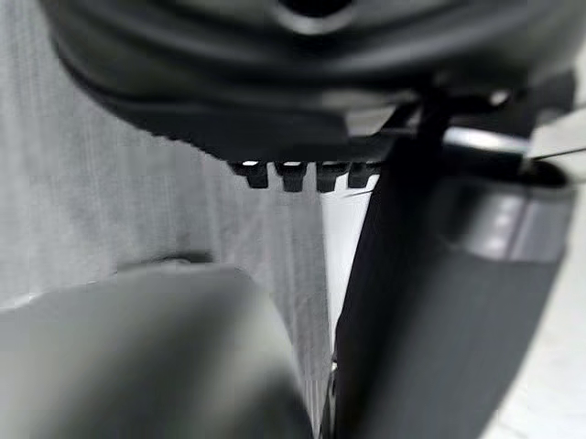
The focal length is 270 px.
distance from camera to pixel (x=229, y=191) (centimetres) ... 61.6
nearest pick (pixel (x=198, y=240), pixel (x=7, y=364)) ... pixel (x=7, y=364)
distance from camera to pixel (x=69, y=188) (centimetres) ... 50.4
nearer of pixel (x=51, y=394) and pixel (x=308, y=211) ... pixel (x=51, y=394)
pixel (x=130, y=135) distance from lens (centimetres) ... 53.9
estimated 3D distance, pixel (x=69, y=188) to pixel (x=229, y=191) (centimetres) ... 28.7
